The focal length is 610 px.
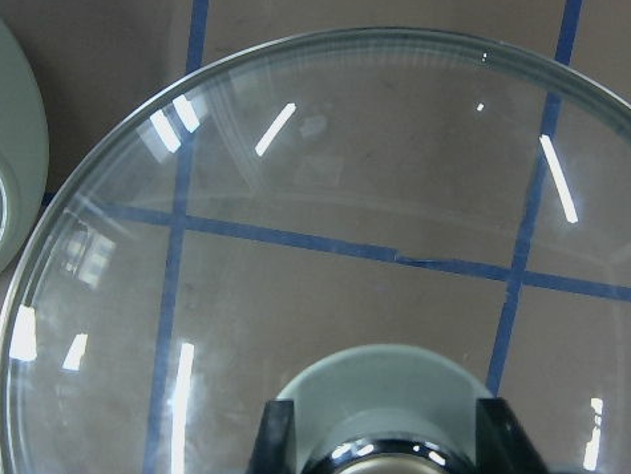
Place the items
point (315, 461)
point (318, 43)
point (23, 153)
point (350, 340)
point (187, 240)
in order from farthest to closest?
1. point (350, 340)
2. point (187, 240)
3. point (23, 153)
4. point (318, 43)
5. point (315, 461)

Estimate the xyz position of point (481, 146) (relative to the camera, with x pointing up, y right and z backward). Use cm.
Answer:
(5.6, 10.3, -37.4)

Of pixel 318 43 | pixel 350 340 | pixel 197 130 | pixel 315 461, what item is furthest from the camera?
pixel 350 340

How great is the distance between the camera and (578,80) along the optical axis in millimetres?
178

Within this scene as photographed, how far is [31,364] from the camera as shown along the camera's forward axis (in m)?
0.205

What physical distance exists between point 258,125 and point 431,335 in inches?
10.32

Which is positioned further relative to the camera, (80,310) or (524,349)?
(524,349)

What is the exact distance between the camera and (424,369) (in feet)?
0.502

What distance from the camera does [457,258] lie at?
416mm

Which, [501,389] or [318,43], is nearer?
[318,43]

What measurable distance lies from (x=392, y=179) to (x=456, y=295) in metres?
0.102

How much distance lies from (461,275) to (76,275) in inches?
11.00

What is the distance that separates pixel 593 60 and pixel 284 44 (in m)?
0.277

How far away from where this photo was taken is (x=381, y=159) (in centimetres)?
36.6

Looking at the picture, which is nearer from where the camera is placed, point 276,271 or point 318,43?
point 318,43

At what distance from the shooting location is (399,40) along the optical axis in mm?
184

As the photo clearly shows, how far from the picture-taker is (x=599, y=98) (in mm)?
178

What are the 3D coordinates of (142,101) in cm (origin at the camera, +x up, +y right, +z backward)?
(9.2, -11.7, -41.6)

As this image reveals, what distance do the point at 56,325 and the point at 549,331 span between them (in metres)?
0.331

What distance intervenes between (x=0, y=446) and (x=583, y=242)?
0.346 m

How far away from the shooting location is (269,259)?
418mm

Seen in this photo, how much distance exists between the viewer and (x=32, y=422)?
0.682 ft

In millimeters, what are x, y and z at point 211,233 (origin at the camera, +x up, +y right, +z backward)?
(3, -68, -407)
